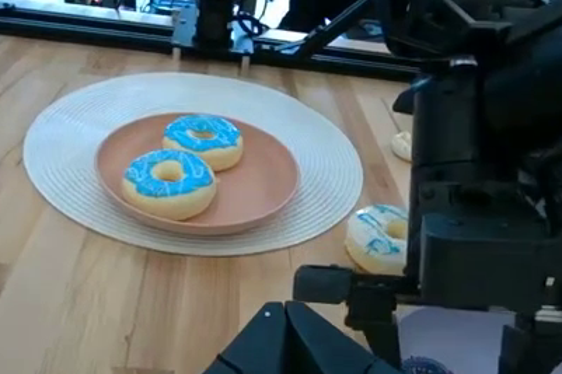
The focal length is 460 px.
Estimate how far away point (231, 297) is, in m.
0.35
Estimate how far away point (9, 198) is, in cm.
40.6
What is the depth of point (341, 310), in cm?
35.3
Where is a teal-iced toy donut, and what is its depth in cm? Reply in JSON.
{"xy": [203, 135], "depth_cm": 46.3}
